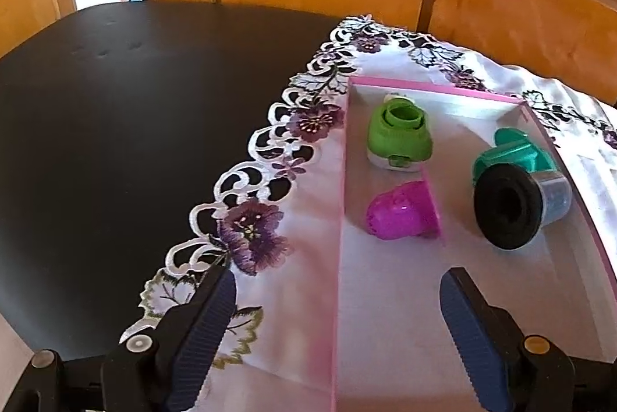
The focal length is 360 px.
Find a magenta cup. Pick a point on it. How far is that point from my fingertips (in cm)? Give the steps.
Where the fingertips would meet: pixel (335, 269), depth ≈ 13.1 cm
Magenta cup: pixel (405, 211), depth ≈ 20.9 cm
Ahead = object depth - fingertip depth = 20.9 - 13.1 = 7.8 cm
Right of the fingertips ≈ 4.1 cm
Down from the fingertips ≈ -1.3 cm
Straight-line distance = √(ahead² + right² + down²) = √(7.8² + 4.1² + (-1.3)²) = 8.9 cm
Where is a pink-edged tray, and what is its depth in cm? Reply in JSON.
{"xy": [402, 390], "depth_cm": 16.3}
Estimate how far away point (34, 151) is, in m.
0.277
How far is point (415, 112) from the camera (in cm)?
27.2
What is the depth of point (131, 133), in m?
0.301
